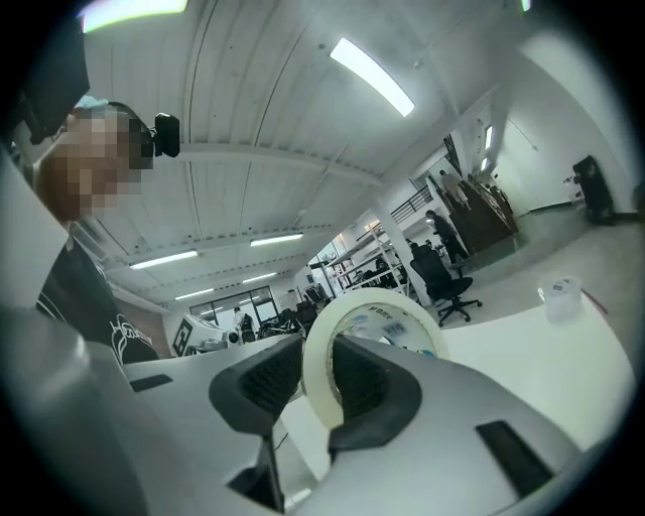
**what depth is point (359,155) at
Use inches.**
86.8 in

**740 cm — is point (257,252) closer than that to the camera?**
Yes

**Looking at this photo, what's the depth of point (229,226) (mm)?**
2490 mm

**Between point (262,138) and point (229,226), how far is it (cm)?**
167.4 cm

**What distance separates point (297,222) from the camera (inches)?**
135.5 in

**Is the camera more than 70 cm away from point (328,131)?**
Yes

